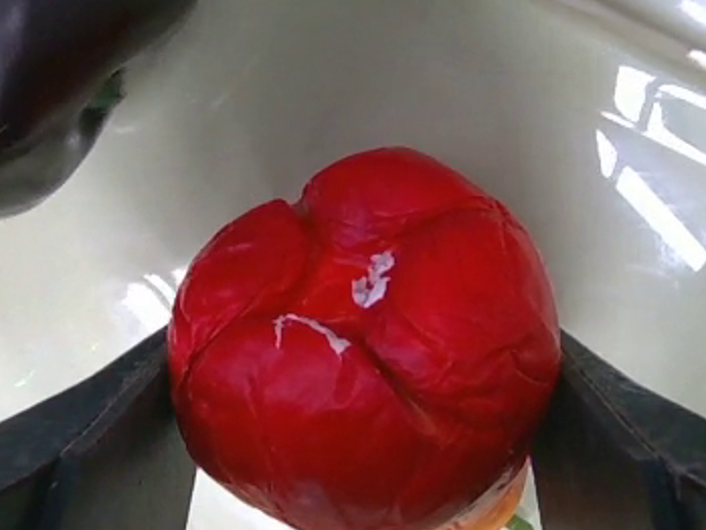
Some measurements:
point (587, 458) camera depth:
0.104 m
point (116, 322) depth:
0.171 m
closer: point (239, 417) or point (704, 116):
Point (239, 417)
point (704, 116) / point (680, 253) distance:
0.026 m
point (654, 318) distance from viewpoint:
0.154 m
